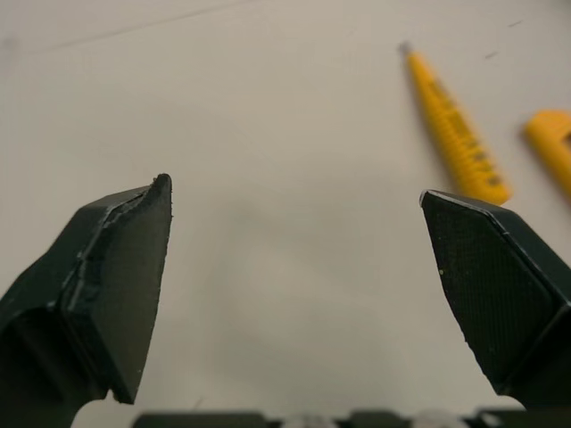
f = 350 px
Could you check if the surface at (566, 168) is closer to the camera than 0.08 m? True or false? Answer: false
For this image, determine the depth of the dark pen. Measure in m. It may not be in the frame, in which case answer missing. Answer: missing
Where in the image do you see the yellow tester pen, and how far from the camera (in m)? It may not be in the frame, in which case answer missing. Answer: (456, 135), 0.196 m
